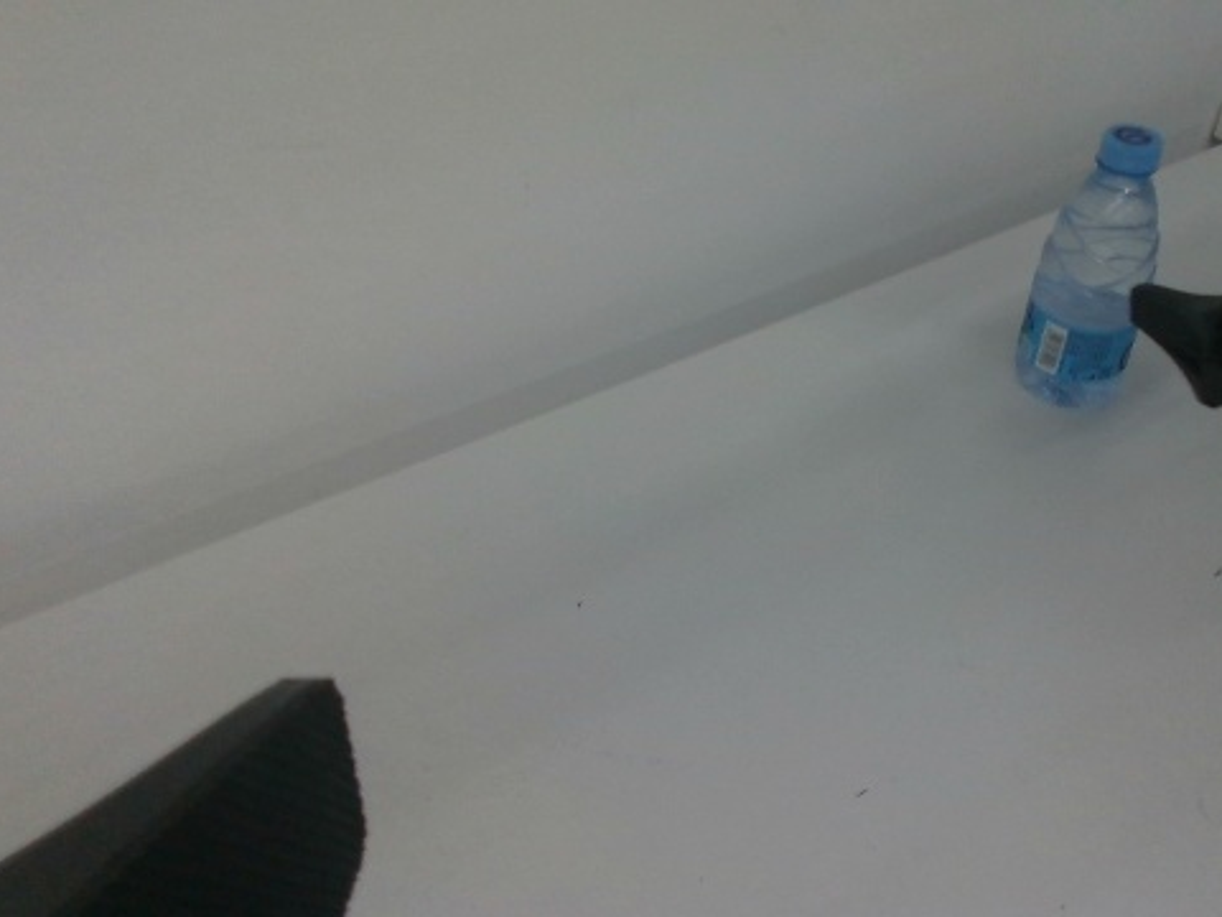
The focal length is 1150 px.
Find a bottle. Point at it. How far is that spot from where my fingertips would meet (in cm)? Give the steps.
Where the fingertips would meet: at (807, 742), depth ~ 11.9 cm
Bottle: at (1078, 332), depth ~ 65.8 cm
Forward = object depth - fingertip depth = 65.8 - 11.9 = 53.9 cm
Right of the fingertips ~ 17.1 cm
Down from the fingertips ~ -10.4 cm
Distance = sqrt(forward**2 + right**2 + down**2) = sqrt(53.9**2 + 17.1**2 + (-10.4)**2) = 57.5 cm
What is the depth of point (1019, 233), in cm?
82.1
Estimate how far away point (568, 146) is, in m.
0.63
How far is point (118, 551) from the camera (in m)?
0.62
